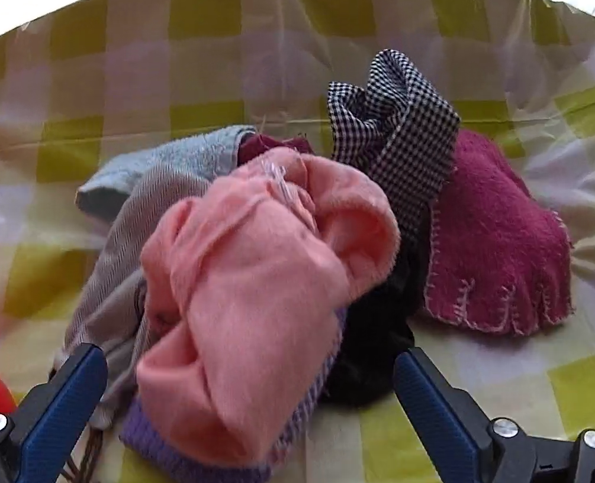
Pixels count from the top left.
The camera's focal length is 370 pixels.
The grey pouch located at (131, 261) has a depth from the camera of 0.168 m.
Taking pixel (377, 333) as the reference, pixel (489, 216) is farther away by 0.025 m.
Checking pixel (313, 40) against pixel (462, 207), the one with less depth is pixel (462, 207).
